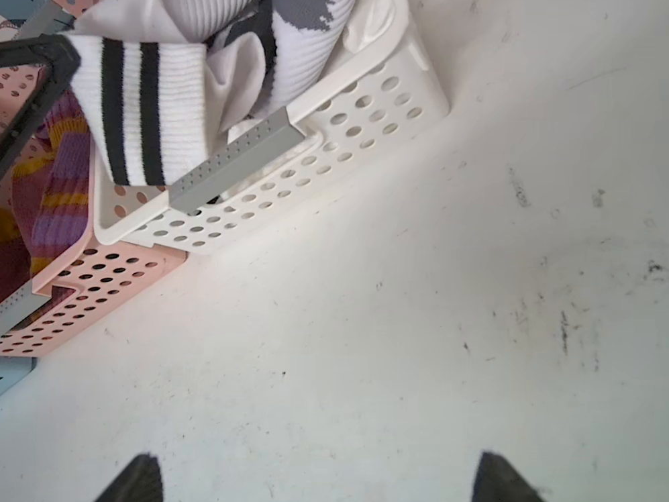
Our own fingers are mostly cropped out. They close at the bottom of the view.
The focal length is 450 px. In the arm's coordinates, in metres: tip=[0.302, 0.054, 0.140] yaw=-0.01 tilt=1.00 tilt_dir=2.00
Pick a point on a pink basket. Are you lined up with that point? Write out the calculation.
Pink basket: pixel (103, 272)
Spot straight below the gripper: (481, 453)
Offset right in the picture ~ -0.230 m
Offset up in the picture ~ 0.099 m
Picture right, in the arm's axes = (cos(yaw), sin(yaw)) = (cos(-0.01), sin(-0.01)) = (1.000, -0.010)
Picture up, in the arm's axes = (-sin(yaw), cos(yaw)) = (0.010, 1.000)
Move = offset right * picture right + offset up * picture up = -0.230 * (1.000, -0.010) + 0.099 * (0.010, 1.000) = (-0.229, 0.101) m
New position = tip + move = (0.302, 0.054) + (-0.229, 0.101) = (0.073, 0.155) m
Length of the move = sqrt((-0.229)**2 + 0.101**2) = 0.250 m
Lined up (within 0.02 m)? 0.250 >= 0.02, so no
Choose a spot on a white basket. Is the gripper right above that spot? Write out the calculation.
White basket: pixel (376, 99)
Spot straight below the gripper: (481, 453)
Offset right in the picture ~ -0.016 m
Offset up in the picture ~ 0.145 m
Picture right, in the arm's axes = (cos(yaw), sin(yaw)) = (cos(-0.01), sin(-0.01)) = (1.000, -0.010)
Picture up, in the arm's axes = (-sin(yaw), cos(yaw)) = (0.010, 1.000)
Move = offset right * picture right + offset up * picture up = -0.016 * (1.000, -0.010) + 0.145 * (0.010, 1.000) = (-0.015, 0.145) m
New position = tip + move = (0.302, 0.054) + (-0.015, 0.145) = (0.287, 0.199) m
Length of the move = sqrt((-0.015)**2 + 0.145**2) = 0.146 m
Lined up (within 0.02 m)? 0.146 >= 0.02, so no
